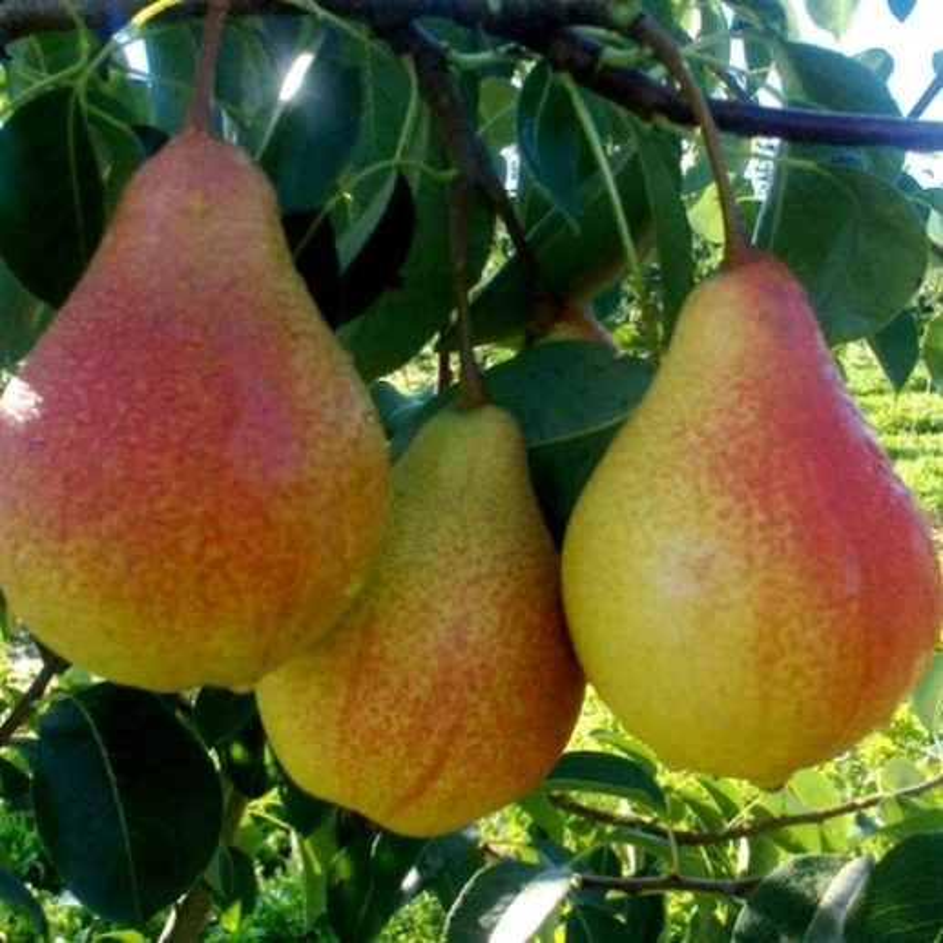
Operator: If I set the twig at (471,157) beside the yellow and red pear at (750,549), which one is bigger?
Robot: the yellow and red pear
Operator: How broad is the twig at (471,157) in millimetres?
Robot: approx. 8 mm
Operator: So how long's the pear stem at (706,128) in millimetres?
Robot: approx. 52 mm
